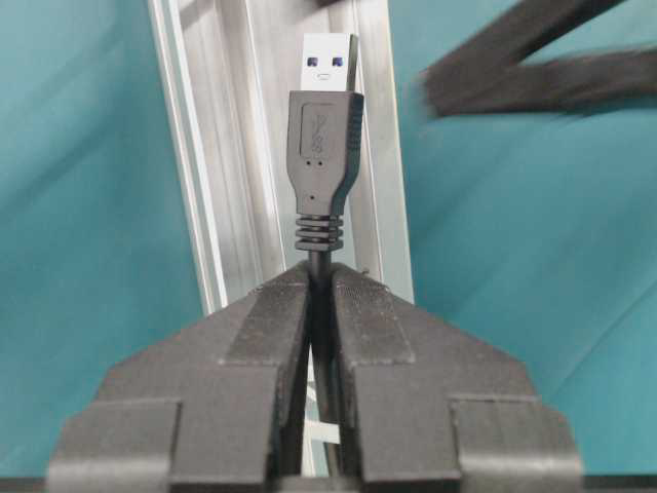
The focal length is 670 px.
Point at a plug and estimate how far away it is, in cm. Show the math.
Pixel: (324, 122)
Edges: (317, 251), (330, 34)
Span in the image = √((330 - 317)² + (251 - 34)²) = 217 px
Real span ≈ 4.2 cm
Distance = focal length × real span / span in the image = 670 × 4.2 / 217 = 13.0 cm
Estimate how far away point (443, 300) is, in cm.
24.8
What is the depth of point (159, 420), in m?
0.079
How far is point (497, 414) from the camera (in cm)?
8.1
